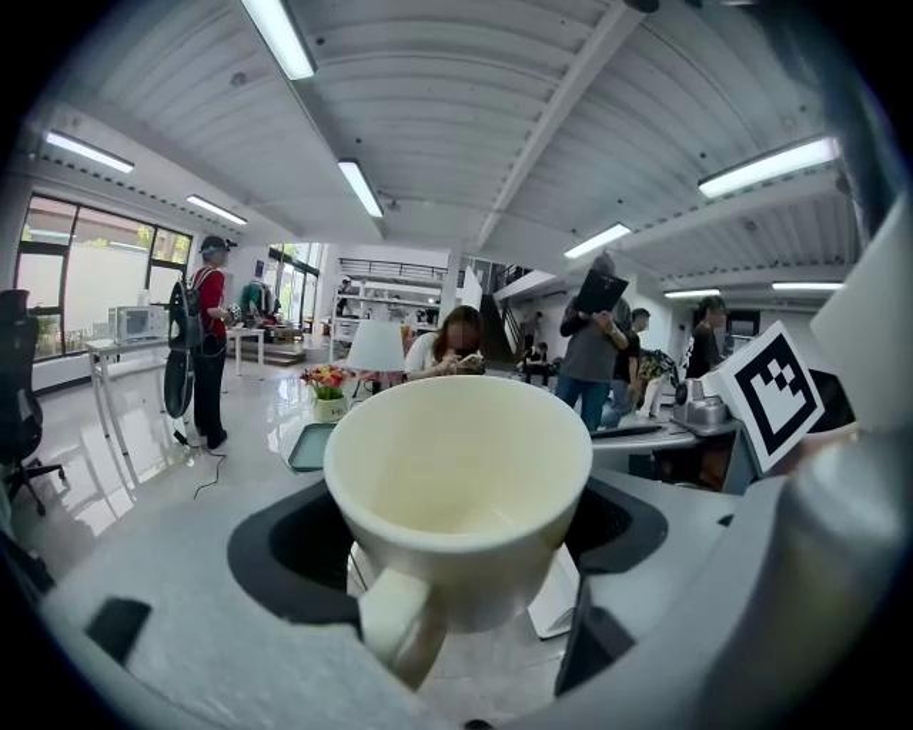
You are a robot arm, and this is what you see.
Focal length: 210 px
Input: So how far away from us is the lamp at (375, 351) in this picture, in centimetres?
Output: 67.8
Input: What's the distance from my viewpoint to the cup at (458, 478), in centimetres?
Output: 9.7
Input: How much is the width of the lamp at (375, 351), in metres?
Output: 0.170
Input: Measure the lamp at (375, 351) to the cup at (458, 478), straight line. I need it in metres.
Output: 0.643
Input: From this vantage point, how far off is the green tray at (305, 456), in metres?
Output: 0.459
